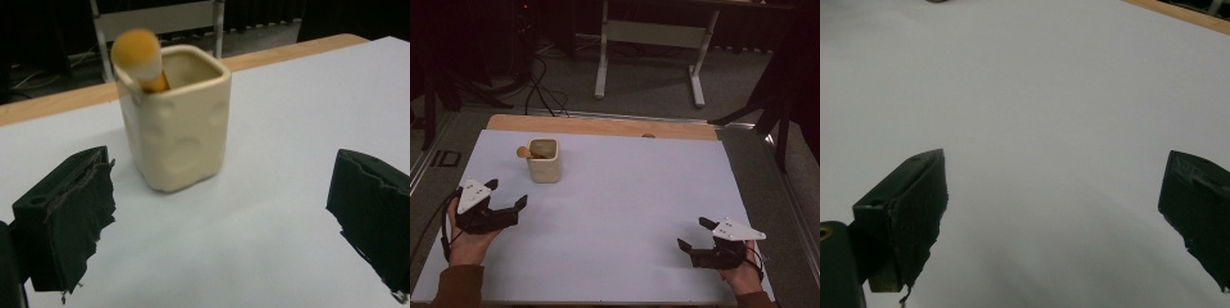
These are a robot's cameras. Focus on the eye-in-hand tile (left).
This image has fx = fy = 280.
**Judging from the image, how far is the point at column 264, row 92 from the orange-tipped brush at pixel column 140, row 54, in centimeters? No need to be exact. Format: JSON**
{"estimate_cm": 28}

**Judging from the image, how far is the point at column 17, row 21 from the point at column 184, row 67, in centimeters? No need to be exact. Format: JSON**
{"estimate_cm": 167}

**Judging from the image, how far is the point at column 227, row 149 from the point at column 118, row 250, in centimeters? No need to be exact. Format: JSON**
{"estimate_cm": 16}

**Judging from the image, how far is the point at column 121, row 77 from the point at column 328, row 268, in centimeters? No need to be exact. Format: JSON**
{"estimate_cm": 22}

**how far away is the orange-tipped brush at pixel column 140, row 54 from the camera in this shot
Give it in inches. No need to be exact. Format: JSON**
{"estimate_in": 6}

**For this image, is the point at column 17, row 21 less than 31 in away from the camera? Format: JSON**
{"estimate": false}

